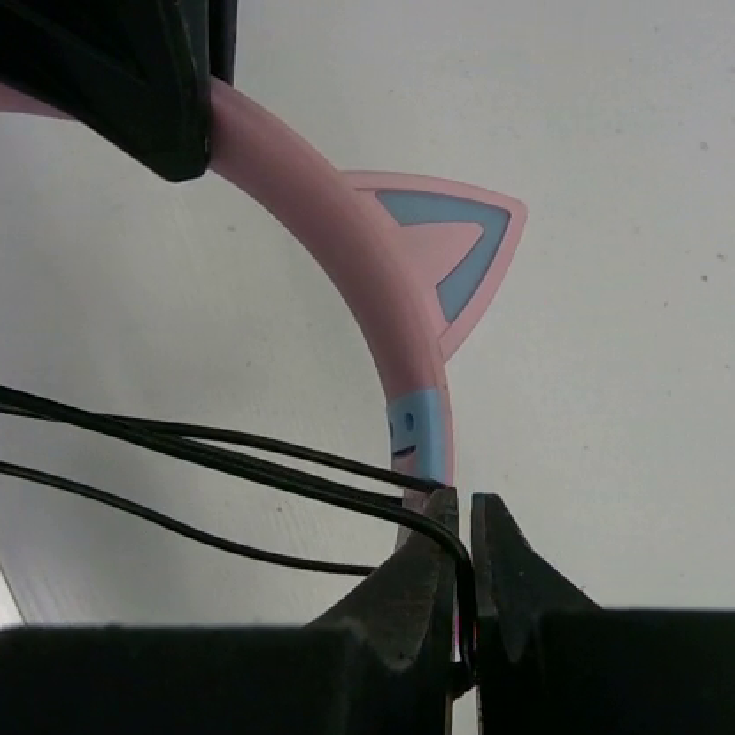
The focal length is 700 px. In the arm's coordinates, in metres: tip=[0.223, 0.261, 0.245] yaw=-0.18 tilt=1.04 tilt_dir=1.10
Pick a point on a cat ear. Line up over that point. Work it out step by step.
Cat ear: pixel (456, 231)
Where the gripper would land: (252, 492)
Offset right in the image ≈ 0.011 m
Offset up in the image ≈ 0.070 m
Image right, in the arm's axes = (cos(yaw), sin(yaw)) = (cos(-0.18), sin(-0.18)) = (0.984, -0.179)
Image up, in the arm's axes = (-sin(yaw), cos(yaw)) = (0.179, 0.984)
Move = offset right × image right + offset up × image up = 0.011 × (0.984, -0.179) + 0.070 × (0.179, 0.984) = (0.023, 0.067) m
Goal = tip + move = (0.223, 0.261) + (0.023, 0.067) = (0.246, 0.328) m
Length of the move = √(0.023² + 0.067²) = 0.071 m
Lined up before moving (within 0.02 m)? 0.071 ≥ 0.02, so no
